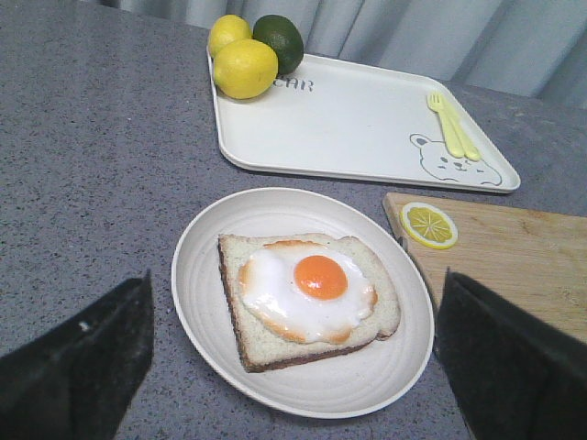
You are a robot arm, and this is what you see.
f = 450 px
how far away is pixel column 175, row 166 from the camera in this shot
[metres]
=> 0.422 m.
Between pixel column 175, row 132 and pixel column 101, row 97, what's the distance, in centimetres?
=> 8.7 cm.
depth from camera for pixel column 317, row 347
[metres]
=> 0.304 m.
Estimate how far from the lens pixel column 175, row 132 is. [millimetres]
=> 459 mm.
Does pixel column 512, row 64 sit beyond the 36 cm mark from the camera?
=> Yes.
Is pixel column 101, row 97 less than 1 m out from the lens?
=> Yes.
